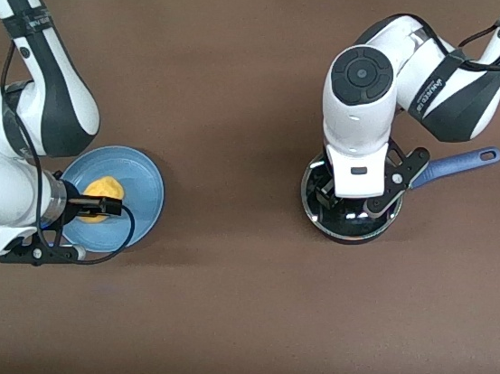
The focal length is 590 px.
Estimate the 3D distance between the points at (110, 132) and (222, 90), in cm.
22.7
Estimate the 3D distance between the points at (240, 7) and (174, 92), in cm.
22.6
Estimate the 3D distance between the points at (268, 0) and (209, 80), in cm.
21.4
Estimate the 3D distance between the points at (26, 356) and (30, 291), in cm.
10.9
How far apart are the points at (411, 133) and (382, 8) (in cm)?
27.8
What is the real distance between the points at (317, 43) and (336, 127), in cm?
53.9
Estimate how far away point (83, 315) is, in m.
1.018
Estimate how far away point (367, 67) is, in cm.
64.3
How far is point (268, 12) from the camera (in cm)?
121.4
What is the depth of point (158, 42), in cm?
119.1
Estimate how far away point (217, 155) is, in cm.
111.4
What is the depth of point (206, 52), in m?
1.187
